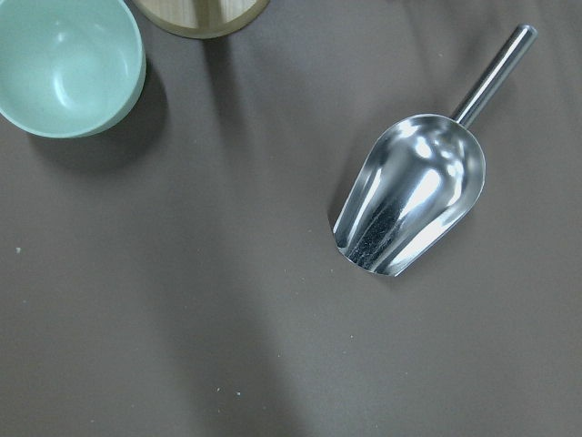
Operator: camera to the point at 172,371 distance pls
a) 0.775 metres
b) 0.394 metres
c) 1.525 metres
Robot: b) 0.394 metres
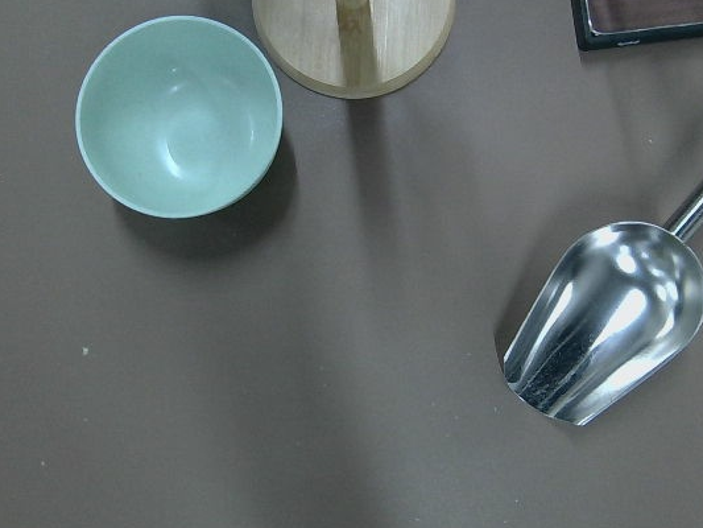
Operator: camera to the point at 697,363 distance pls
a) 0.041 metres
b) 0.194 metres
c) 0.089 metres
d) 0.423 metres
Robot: d) 0.423 metres
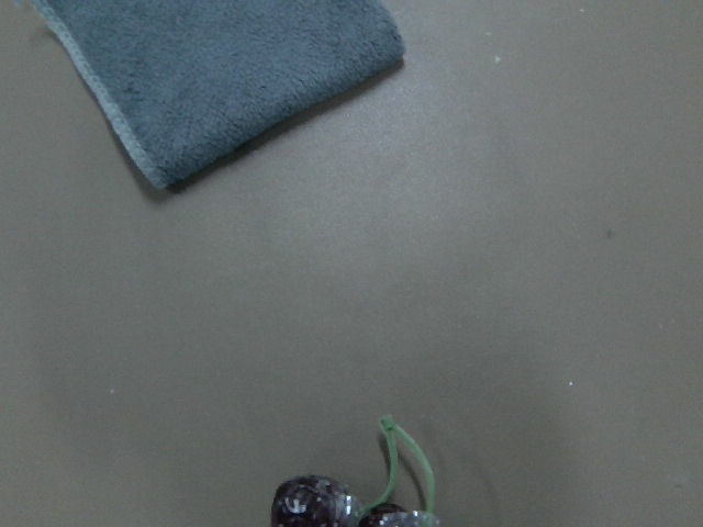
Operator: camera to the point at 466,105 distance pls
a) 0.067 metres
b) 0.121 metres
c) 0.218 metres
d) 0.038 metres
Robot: c) 0.218 metres
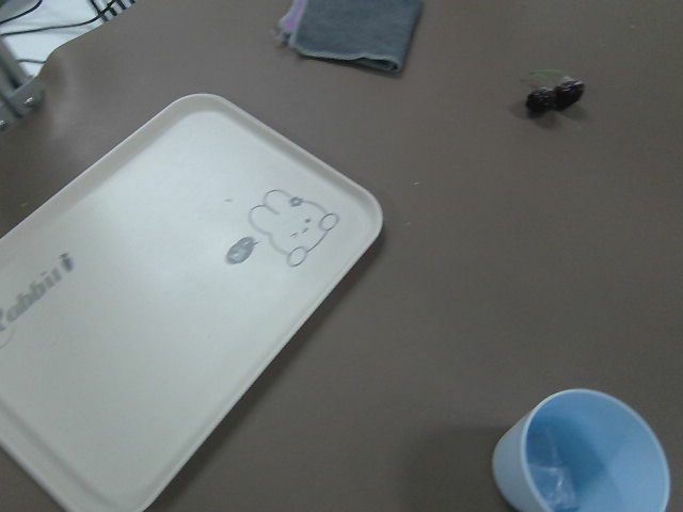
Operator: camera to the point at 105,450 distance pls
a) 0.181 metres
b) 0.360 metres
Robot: b) 0.360 metres
